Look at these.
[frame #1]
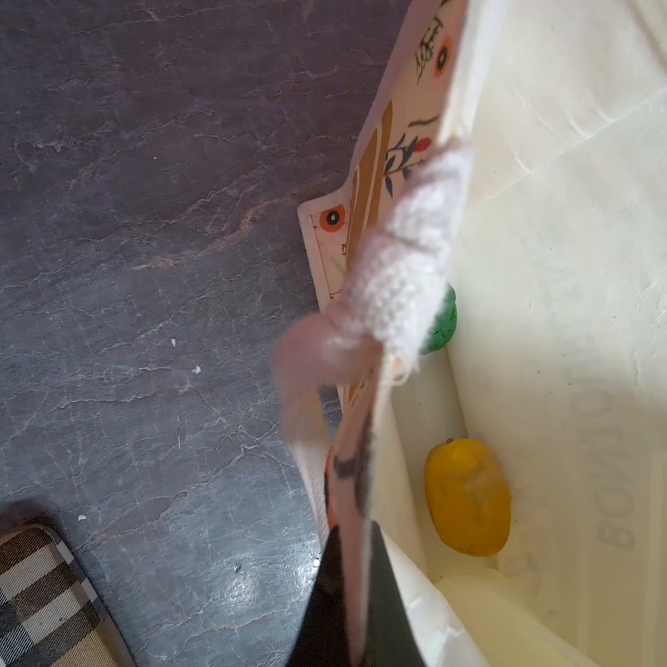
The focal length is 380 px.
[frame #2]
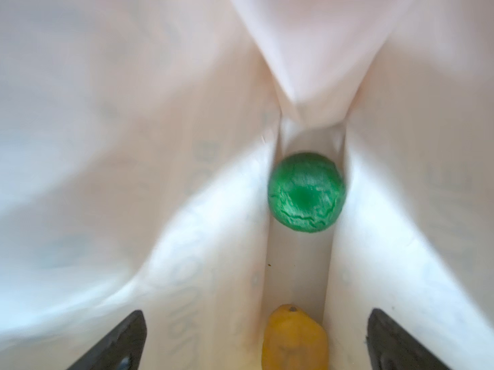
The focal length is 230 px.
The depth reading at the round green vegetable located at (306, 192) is 181 mm.
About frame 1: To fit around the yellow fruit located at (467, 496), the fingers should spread 63 mm.
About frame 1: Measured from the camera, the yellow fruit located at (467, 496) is 278 mm away.
